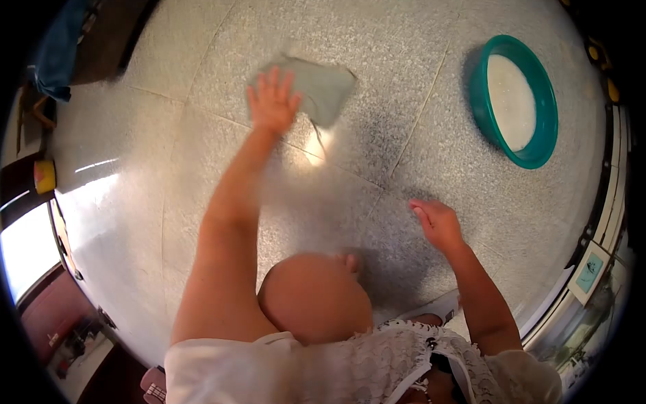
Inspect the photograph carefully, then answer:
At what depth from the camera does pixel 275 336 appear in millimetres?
145

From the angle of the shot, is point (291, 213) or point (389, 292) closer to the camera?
point (291, 213)

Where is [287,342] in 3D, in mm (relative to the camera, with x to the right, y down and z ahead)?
(-28, 111, 138)

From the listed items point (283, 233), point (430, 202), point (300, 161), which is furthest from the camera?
point (283, 233)

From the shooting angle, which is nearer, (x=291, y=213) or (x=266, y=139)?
(x=266, y=139)

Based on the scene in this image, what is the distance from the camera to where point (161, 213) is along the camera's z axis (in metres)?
0.583

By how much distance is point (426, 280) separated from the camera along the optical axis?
1.955ft

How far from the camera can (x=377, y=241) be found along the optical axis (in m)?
0.557

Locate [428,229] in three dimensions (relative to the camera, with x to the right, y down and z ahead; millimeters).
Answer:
(218, 57, 397)

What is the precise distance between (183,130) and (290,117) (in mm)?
342

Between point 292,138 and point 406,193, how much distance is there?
0.316 metres

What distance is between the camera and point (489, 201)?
1.657 feet

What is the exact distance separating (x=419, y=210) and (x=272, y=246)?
39.9 cm

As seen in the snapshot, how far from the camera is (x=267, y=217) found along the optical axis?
552 mm

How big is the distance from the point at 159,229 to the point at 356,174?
718 millimetres

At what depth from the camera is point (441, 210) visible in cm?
39.8

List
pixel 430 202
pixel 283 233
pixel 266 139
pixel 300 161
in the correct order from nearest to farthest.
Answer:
pixel 266 139
pixel 430 202
pixel 300 161
pixel 283 233

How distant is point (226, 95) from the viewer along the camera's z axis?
46.0 centimetres

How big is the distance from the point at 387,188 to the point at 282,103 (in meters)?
0.325

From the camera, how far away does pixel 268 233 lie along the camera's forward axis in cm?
56.7

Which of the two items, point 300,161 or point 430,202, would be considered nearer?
point 430,202

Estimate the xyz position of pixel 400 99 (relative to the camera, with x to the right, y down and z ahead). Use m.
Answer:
(0.186, -0.244, 0.439)

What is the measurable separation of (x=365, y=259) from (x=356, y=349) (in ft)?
1.392
